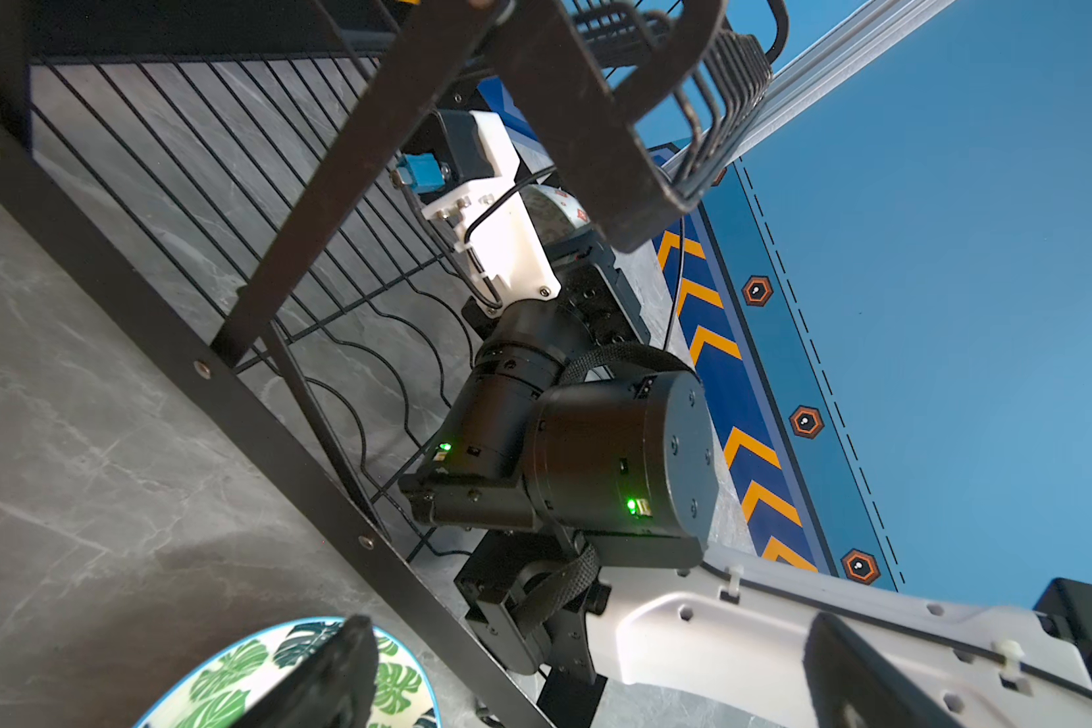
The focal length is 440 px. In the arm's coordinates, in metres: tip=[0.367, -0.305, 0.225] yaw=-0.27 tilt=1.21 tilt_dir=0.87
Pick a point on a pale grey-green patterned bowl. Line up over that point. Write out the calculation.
Pale grey-green patterned bowl: pixel (205, 703)
Going straight down, the gripper lands at: (280, 661)
Error right in the image ≈ -0.030 m
Error up in the image ≈ -0.015 m
Image right, in the arm's axes = (cos(yaw), sin(yaw)) = (cos(-0.27), sin(-0.27)) = (0.964, -0.267)
Image up, in the arm's axes = (-sin(yaw), cos(yaw)) = (0.267, 0.964)
Move = error right · image right + error up · image up = -0.030 · (0.964, -0.267) + (-0.015) · (0.267, 0.964) = (-0.033, -0.006) m
Goal = tip + move = (0.367, -0.305) + (-0.033, -0.006) = (0.334, -0.311) m
Distance to move = √((-0.033)² + (-0.006)²) = 0.034 m
Lined up already (within 0.02 m)? 0.034 ≥ 0.02, so no
